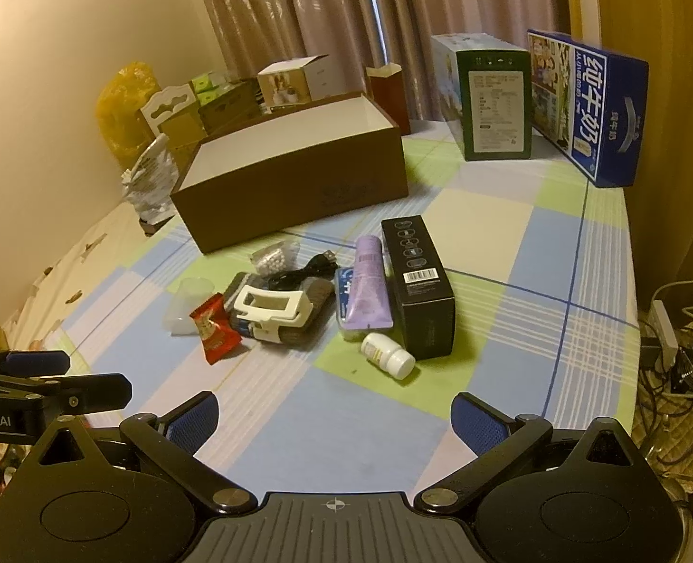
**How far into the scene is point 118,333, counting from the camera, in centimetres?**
43.7

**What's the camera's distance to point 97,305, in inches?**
19.8

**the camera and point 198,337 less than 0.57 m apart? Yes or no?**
Yes

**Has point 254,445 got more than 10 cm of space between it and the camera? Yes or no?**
Yes

